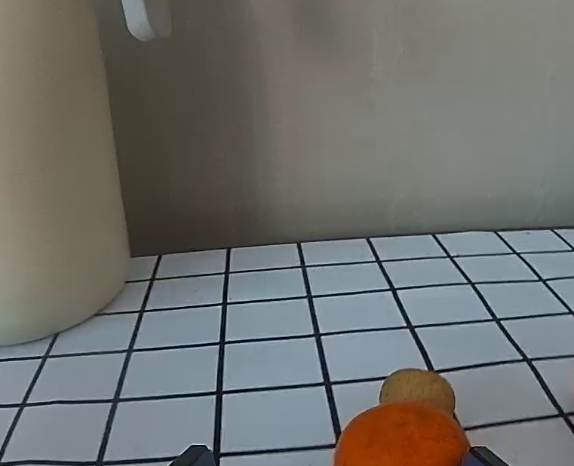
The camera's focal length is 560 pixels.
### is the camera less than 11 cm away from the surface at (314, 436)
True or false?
false

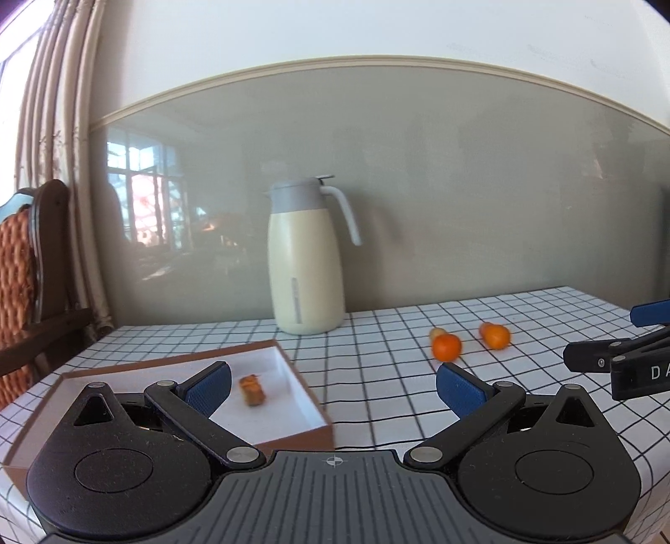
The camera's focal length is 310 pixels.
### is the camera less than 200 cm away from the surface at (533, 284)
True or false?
true

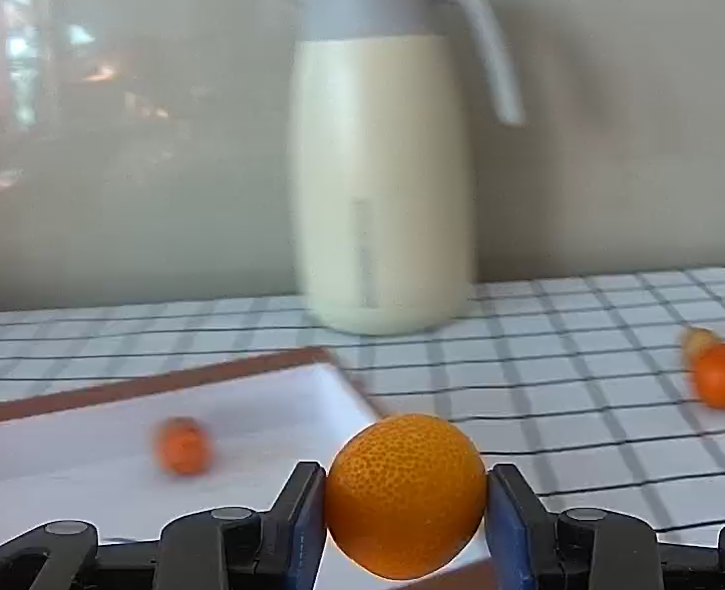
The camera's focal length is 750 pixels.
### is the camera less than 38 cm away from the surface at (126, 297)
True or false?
false

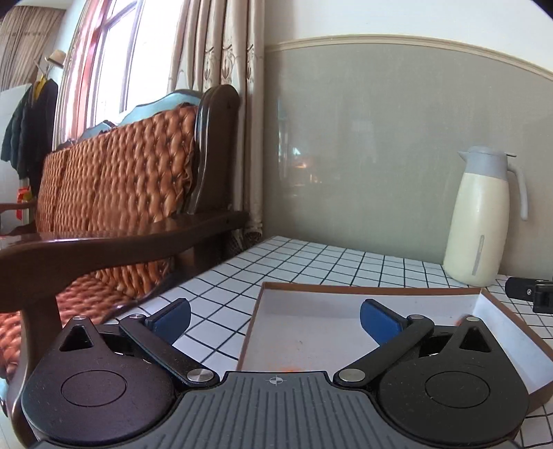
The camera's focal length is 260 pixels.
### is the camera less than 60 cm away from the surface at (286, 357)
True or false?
true

